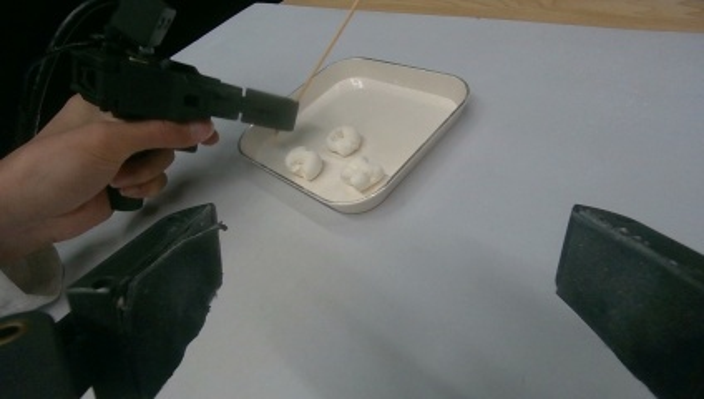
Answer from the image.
Camera distance of the spot at column 547, row 379?
1. 152 mm 2. 77 mm
1
Tell me the distance from the viewpoint to the spot at column 178, row 203.
1. 552 mm 2. 87 mm 3. 298 mm 4. 161 mm
3
Tell me if the spot at column 616, row 210 is beyond 350 mm from the camera.
1. No 2. Yes
1
For my depth test, please say which of the spot at column 244, row 72 and the spot at column 586, row 137 is the farther object.
1. the spot at column 586, row 137 2. the spot at column 244, row 72
2
Tell me the distance from the viewpoint to the spot at column 497, row 215.
1. 213 mm 2. 117 mm
1
Distance of the spot at column 289, row 348 from camera < 140 mm?
1. No 2. Yes
1
